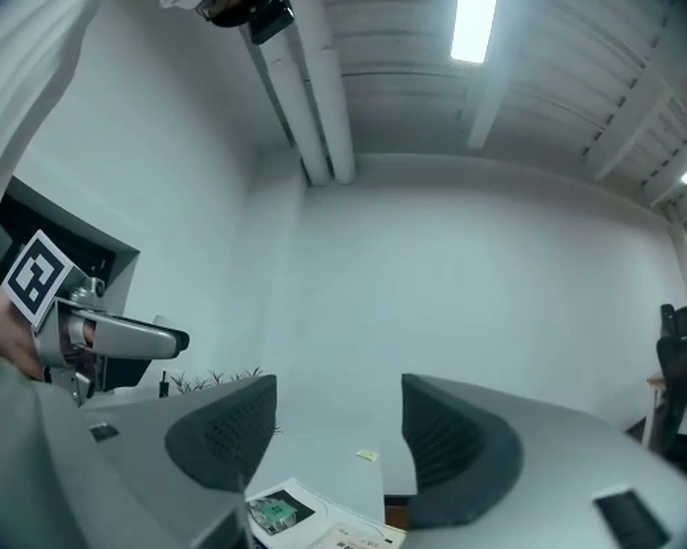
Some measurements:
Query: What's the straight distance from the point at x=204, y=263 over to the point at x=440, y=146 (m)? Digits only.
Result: 1.94
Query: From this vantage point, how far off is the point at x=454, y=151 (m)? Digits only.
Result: 1.37
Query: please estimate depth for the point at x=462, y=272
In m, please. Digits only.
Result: 1.20
